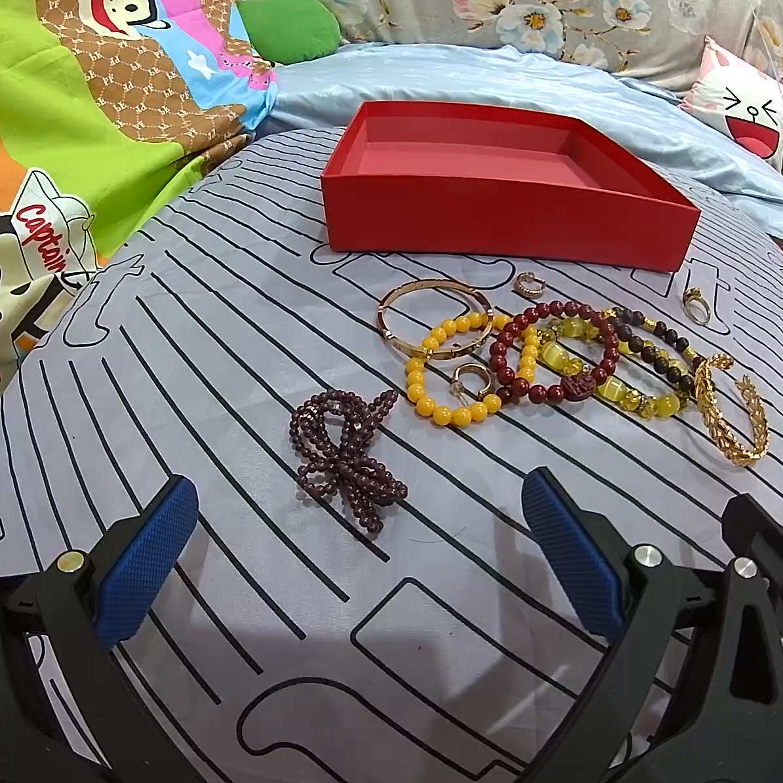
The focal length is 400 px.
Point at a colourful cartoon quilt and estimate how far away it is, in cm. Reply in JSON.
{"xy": [128, 44], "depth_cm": 32.4}
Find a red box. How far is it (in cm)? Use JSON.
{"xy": [420, 177], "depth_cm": 19.3}
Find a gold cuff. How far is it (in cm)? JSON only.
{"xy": [478, 296], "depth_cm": 19.6}
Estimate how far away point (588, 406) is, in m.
0.151
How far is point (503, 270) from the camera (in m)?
0.217
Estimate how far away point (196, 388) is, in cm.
17.2
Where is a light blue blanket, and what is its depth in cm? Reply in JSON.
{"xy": [321, 94], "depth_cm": 49.9}
